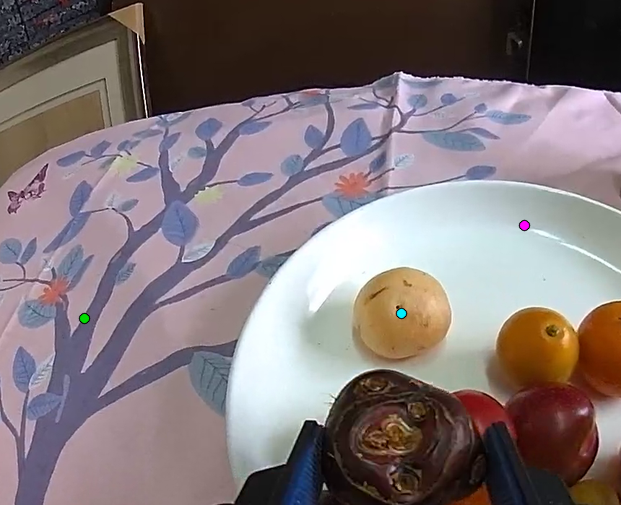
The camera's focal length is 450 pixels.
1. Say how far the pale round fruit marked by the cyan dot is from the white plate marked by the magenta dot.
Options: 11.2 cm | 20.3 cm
11.2 cm
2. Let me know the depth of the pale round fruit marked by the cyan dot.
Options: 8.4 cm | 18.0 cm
18.0 cm
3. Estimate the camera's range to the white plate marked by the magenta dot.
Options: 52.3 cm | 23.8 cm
23.8 cm
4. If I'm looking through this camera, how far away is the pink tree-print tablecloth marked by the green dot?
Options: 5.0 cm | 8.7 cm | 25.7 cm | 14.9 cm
25.7 cm
